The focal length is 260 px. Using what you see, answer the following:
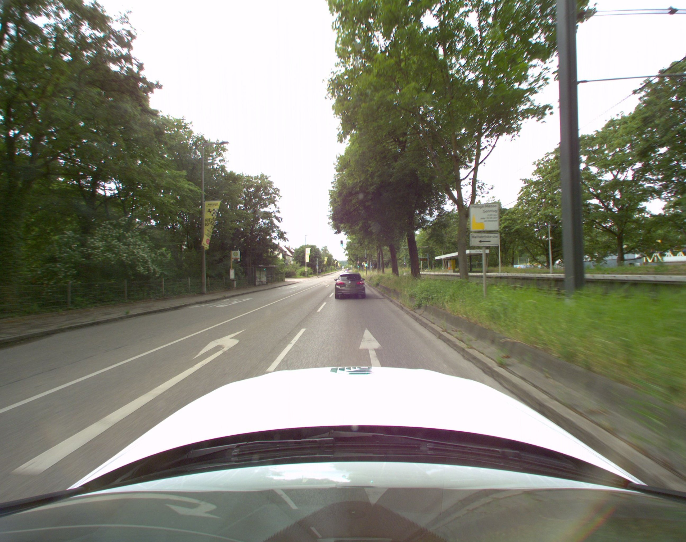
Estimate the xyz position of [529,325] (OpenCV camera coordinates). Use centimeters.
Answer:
(272, 82, 384)

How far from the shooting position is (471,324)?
5.31 metres

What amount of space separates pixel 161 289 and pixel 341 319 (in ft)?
43.2

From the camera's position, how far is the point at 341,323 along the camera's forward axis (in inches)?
297

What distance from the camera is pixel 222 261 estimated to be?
2797 cm

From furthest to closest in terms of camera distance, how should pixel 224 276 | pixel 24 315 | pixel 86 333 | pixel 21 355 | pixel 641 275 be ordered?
pixel 224 276, pixel 641 275, pixel 24 315, pixel 86 333, pixel 21 355

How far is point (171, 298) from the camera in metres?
15.7

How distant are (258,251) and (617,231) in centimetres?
3281

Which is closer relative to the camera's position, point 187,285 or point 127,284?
point 127,284

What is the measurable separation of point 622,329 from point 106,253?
1590cm

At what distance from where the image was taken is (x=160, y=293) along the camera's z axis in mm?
15137

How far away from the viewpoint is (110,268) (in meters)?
12.5

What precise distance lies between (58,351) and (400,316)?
846 centimetres

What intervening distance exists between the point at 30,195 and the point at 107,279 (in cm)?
435

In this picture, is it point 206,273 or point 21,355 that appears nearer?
point 21,355

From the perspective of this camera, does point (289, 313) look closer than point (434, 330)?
No

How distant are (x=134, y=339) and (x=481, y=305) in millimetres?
7926

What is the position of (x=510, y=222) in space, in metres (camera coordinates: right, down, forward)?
(18.13, -5.17, 28.59)

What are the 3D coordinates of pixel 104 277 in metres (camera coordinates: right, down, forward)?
(-11.87, 0.38, 12.53)

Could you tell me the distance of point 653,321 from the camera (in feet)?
8.96

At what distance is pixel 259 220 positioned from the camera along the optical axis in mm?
30064

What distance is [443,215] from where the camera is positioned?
45.8 ft

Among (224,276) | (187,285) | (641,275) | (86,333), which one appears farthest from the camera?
(224,276)
